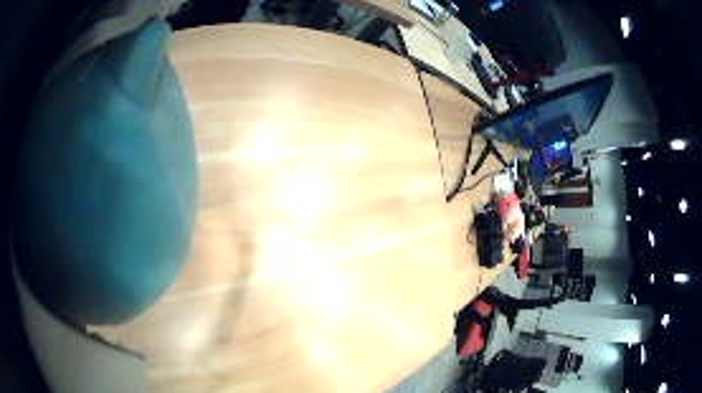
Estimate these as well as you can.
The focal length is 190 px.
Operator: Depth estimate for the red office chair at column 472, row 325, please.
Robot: 0.921m
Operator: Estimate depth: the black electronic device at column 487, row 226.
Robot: 0.524m
